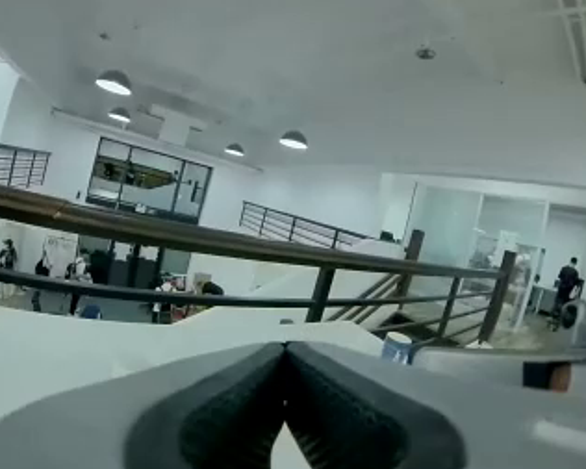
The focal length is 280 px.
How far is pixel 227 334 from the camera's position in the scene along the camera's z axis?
0.80 meters

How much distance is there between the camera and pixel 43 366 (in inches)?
15.48

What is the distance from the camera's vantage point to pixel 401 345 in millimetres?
802

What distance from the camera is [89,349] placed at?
1.660 ft

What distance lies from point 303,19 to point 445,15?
1783mm

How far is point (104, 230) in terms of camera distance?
67.7 centimetres

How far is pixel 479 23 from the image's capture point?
231.9 cm

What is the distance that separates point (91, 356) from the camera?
486 mm

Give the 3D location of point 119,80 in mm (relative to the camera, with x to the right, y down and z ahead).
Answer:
(-2375, -2075, 3116)

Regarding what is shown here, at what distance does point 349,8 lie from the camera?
2.71m

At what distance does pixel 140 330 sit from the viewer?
657 mm

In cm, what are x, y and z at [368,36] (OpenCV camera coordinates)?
(101.3, -260.4, 312.3)

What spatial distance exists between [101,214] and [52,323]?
1.004 ft

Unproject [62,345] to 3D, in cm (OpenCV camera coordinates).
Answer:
(-47.9, 24.4, 47.1)
